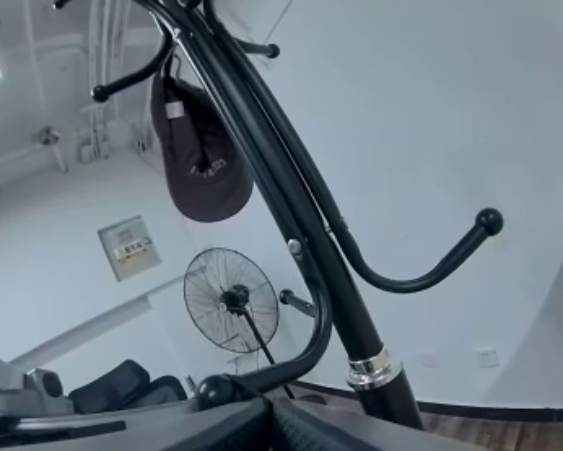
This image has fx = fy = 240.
How far back from the lens is the low hook at (218, 391), in metres? Leave out the unit.
Answer:
0.09
For this image, determine the depth of the spot at pixel (96, 189). Measure in metres. Leave out the unit.
Answer:
2.39
Which is nearer in depth, the spot at pixel (459, 209) or the spot at pixel (152, 305)?
Answer:
spot at pixel (459, 209)
Which is farther from the spot the photo was taken from, the spot at pixel (161, 74) or the spot at pixel (220, 232)?
Answer:
spot at pixel (220, 232)
In three-dimensional space, how far apart are the spot at pixel (96, 189) and the low hook at (218, 391), in metres? Leave out the unit.
Answer:
3.10
what depth is the spot at pixel (446, 433) at
Measure in metres. Leave out the unit.
Answer:
0.82
If I'm looking through this camera, how far away is the spot at pixel (209, 233), in metres? Leave out the unit.
Answer:
2.44
how far is the spot at pixel (220, 232) from the spot at pixel (161, 74) in real life
Measure in metres. Leave out the unit.
Answer:
1.91
